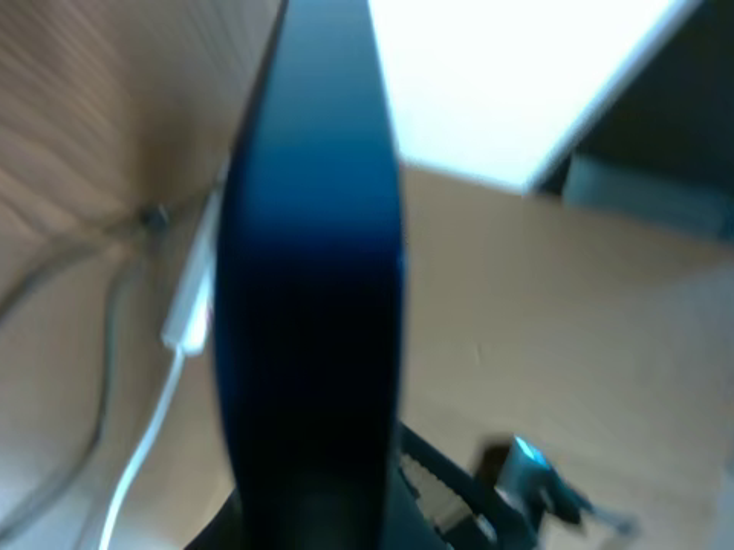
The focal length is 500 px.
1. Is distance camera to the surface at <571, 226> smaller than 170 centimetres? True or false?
True.
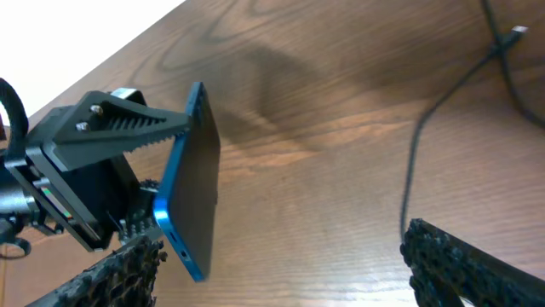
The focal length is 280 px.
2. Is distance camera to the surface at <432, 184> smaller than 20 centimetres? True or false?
False.
